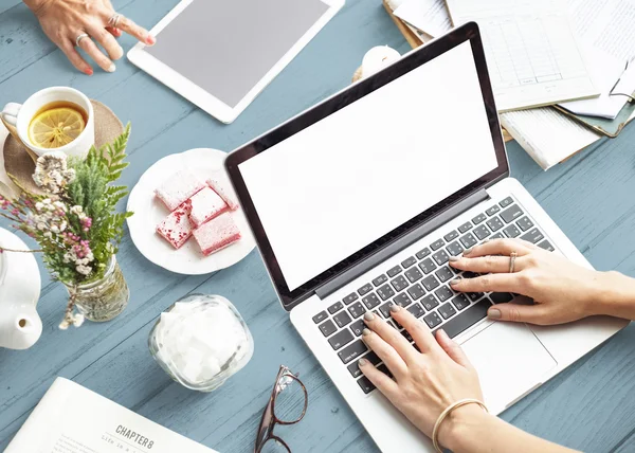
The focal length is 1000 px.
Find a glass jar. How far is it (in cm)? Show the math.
Location: (201, 341)
Edges: (148, 342), (253, 341)
Size in the image = √((253 - 148)² + (342 - 341)²) = 105 px
Physical size ≈ 11.1 cm
Depth = focal length · physical size / size in the image = 1000 · 11.1 / 105 = 105.7 cm
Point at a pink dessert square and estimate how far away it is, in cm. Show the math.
Location: (178, 188)
Edges: (160, 199), (197, 178)
Size in the image = √((197 - 160)² + (199 - 178)²) = 43 px
Physical size ≈ 5.0 cm
Depth = focal length · physical size / size in the image = 1000 · 5.0 / 43 = 116.3 cm
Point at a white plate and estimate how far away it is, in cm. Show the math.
Location: (159, 212)
Edges: (159, 161), (203, 273)
Size in the image = √((203 - 159)² + (273 - 161)²) = 120 px
Physical size ≈ 14.1 cm
Depth = focal length · physical size / size in the image = 1000 · 14.1 / 120 = 117.5 cm
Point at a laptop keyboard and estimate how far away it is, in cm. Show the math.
Location: (425, 288)
Edges: (332, 347), (531, 220)
Size in the image = √((531 - 332)² + (347 - 220)²) = 236 px
Physical size ≈ 26.9 cm
Depth = focal length · physical size / size in the image = 1000 · 26.9 / 236 = 114.0 cm
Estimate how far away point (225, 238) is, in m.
1.150
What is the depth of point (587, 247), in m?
1.200
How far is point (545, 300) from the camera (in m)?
1.126
